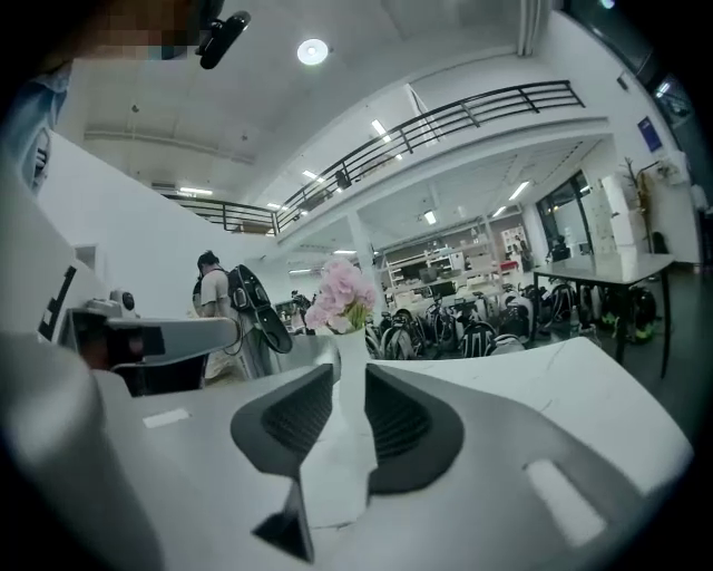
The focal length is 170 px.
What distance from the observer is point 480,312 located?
5.943 feet

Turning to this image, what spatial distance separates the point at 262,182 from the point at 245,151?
46.17 inches

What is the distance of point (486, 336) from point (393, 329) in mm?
944

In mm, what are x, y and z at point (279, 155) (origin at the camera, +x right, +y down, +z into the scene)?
(-2125, -3654, 3949)

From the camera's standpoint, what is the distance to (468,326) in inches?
53.45

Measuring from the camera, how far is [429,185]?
8.503 feet

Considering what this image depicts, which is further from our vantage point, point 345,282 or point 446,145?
point 446,145

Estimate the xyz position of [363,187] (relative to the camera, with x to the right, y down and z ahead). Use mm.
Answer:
(191, -1663, 2733)

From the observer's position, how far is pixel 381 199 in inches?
108.96

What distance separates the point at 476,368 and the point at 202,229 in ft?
8.677

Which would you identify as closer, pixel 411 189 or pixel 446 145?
pixel 446 145

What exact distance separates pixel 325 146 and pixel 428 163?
13.322ft

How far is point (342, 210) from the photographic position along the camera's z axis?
10.263ft

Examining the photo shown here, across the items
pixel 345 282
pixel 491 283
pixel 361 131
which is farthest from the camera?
pixel 361 131

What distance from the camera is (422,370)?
0.428 m

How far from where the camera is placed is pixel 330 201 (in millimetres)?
3141

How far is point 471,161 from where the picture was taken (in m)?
1.862

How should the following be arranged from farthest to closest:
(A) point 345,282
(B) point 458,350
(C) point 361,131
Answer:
1. (C) point 361,131
2. (B) point 458,350
3. (A) point 345,282

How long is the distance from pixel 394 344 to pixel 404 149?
319.6 cm

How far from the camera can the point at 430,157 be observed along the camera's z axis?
6.904 feet

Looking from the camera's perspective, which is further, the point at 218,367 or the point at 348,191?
the point at 348,191

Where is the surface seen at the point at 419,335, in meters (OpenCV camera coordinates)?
(0.806, 0.639, 1.912)

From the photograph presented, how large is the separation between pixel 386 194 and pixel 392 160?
2.696ft
